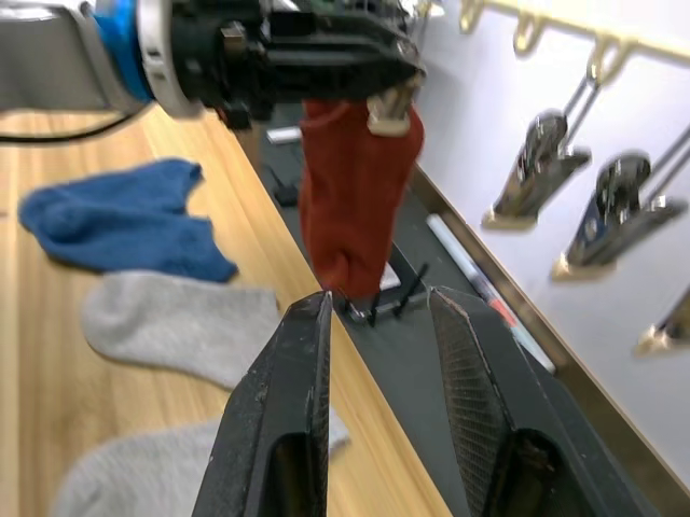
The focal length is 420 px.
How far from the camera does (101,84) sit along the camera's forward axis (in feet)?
0.697

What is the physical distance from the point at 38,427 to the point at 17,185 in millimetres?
294

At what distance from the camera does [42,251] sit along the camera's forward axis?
38.4cm

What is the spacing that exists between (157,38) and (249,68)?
4.3 centimetres

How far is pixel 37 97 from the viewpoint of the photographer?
213 millimetres

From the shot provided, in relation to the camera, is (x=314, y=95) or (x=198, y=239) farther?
(x=198, y=239)

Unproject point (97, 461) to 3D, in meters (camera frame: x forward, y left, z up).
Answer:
(0.269, 0.161, -0.133)

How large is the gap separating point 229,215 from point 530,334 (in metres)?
0.987

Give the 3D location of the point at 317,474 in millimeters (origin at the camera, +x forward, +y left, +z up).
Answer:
(64, 5, -34)

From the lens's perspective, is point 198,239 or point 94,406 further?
point 198,239

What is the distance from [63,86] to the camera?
0.687 feet

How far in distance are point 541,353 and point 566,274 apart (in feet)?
3.134

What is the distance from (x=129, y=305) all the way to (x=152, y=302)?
0.058 feet

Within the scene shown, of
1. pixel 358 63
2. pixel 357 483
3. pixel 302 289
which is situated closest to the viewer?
pixel 358 63

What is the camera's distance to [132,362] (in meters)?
0.321

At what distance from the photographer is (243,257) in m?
0.412

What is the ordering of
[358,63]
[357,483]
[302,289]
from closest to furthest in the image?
[358,63] → [357,483] → [302,289]

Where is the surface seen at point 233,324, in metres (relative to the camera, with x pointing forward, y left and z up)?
(0.353, 0.095, -0.058)

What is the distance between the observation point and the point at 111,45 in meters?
0.202

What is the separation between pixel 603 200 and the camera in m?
0.231

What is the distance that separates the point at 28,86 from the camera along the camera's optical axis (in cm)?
20.7

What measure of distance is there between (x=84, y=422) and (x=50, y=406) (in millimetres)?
29
